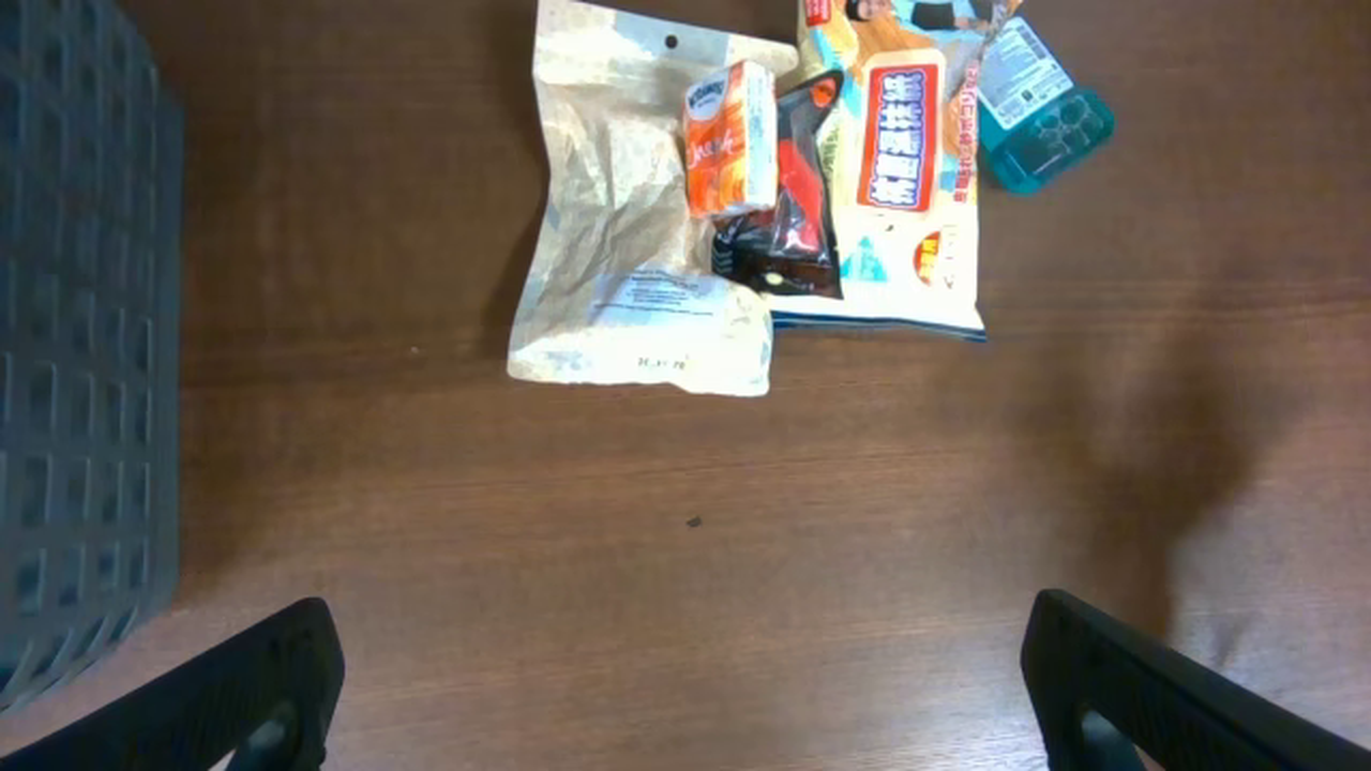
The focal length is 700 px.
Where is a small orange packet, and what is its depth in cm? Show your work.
Location: (733, 129)
Edges: (724, 71), (736, 214)
Span in the image = sqrt((736 - 724)^2 + (214 - 71)^2) = 144 px
Physical span ≈ 7.6 cm
Distance = focal length * physical span / span in the image = 700 * 7.6 / 144 = 36.9 cm
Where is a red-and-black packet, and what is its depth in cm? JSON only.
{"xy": [793, 204], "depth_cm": 39.3}
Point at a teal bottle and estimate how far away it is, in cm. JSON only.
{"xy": [1044, 125], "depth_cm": 42.2}
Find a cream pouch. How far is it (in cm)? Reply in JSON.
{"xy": [633, 258], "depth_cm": 38.9}
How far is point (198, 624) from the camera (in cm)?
37.0
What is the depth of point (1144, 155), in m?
0.466
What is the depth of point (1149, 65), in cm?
47.7
